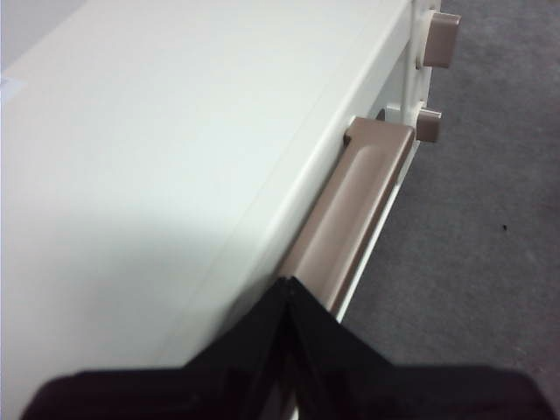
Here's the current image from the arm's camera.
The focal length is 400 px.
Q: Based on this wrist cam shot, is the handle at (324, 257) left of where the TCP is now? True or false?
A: False.
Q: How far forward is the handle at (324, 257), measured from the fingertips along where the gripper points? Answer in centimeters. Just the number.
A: 1.9
